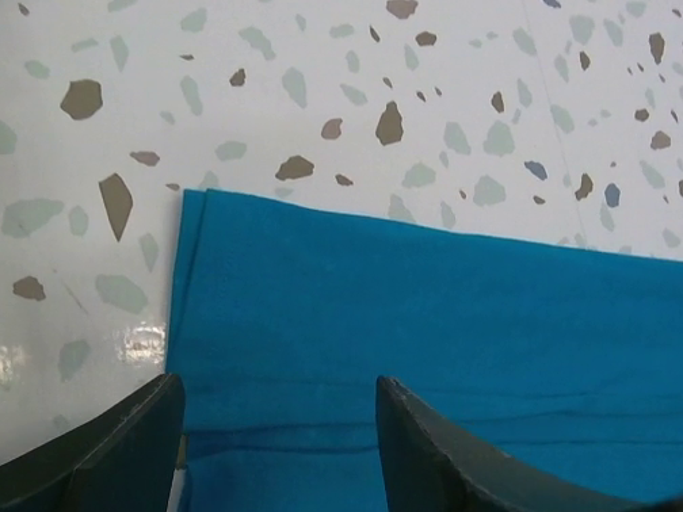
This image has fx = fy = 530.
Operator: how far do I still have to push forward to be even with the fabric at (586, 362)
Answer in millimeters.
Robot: It's 76 millimeters.
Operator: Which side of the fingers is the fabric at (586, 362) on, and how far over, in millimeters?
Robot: 154 millimeters right.
